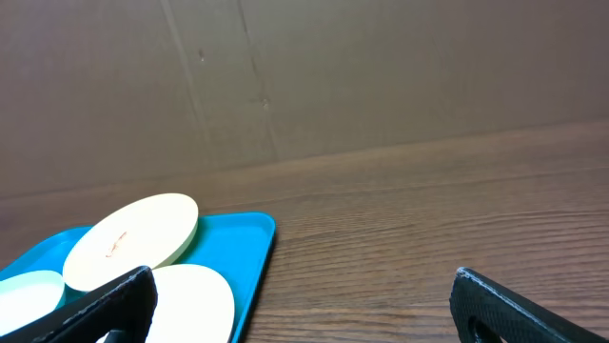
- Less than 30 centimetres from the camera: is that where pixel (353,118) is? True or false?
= False.
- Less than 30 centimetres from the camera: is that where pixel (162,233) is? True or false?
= False.
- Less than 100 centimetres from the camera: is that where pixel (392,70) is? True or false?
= True.
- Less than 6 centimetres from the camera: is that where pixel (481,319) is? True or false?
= False.
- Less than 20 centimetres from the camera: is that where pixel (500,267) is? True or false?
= False.
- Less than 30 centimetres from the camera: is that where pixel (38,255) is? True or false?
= False.
